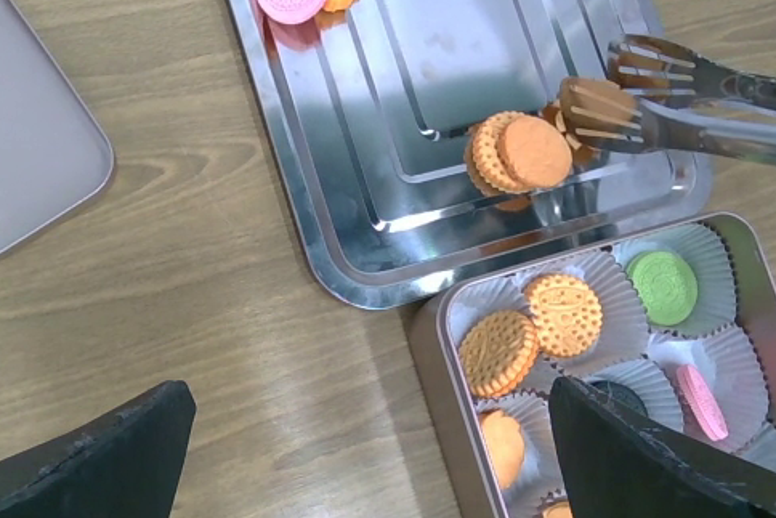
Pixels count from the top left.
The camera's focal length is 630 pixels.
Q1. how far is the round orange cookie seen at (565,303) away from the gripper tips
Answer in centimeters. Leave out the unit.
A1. 23.1

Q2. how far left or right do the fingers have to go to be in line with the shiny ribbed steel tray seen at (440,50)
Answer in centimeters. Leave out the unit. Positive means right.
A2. 4.1

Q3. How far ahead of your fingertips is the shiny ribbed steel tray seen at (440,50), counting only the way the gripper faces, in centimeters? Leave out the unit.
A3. 28.0

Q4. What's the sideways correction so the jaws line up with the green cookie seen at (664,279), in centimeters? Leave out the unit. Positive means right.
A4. 17.4

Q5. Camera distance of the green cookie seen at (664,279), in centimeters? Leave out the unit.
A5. 37.1

